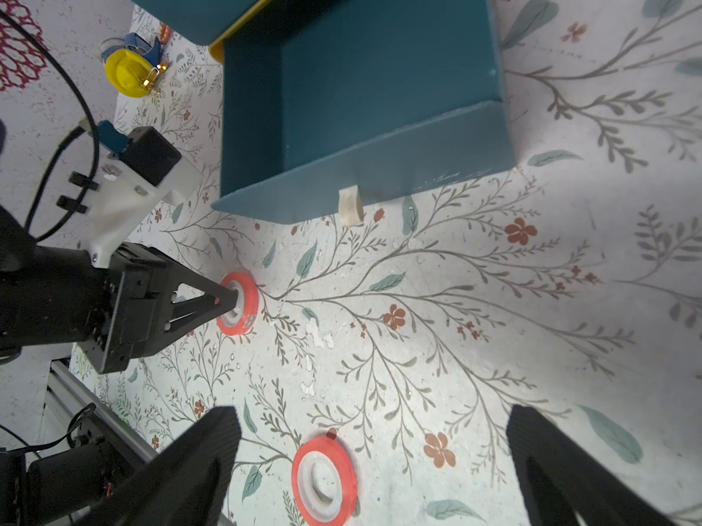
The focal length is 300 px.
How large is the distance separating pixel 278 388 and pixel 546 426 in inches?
8.38

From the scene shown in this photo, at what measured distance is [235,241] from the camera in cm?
30.8

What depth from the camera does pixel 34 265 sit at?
19.8 cm

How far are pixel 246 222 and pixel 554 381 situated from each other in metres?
0.275

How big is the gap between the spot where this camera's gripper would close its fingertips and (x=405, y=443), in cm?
10.6

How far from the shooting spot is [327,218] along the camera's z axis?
9.38 inches

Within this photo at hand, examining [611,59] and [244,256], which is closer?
[611,59]

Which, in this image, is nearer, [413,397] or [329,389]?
[413,397]

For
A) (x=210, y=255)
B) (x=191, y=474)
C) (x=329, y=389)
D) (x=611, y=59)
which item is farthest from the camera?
(x=210, y=255)

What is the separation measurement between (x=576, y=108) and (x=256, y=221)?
0.847 feet

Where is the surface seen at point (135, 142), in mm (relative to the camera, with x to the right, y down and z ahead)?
(-152, -80, 219)

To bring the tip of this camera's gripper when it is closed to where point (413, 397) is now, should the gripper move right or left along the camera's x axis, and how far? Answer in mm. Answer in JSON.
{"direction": "right", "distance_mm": 32}

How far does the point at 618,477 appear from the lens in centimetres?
12.3

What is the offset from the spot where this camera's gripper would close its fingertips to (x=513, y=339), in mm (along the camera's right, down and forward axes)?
(80, -11, 57)

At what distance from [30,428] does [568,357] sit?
2.855ft

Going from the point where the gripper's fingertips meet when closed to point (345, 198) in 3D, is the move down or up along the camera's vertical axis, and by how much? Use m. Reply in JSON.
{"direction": "up", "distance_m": 0.087}

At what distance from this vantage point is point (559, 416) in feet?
0.453

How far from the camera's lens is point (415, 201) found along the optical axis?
194 mm

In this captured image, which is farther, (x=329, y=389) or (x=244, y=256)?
(x=244, y=256)

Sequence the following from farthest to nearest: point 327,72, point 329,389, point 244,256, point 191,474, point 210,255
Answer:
point 210,255 > point 244,256 > point 327,72 > point 329,389 > point 191,474

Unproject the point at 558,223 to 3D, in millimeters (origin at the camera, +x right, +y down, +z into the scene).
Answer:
(109, -19, 145)

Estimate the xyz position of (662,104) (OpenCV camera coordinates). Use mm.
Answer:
(145, -69, 125)

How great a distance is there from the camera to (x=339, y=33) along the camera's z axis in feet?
0.797

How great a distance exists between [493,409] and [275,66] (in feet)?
1.002

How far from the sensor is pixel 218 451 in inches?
3.64

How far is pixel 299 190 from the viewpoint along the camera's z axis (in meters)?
0.188

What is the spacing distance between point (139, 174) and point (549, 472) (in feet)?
0.898
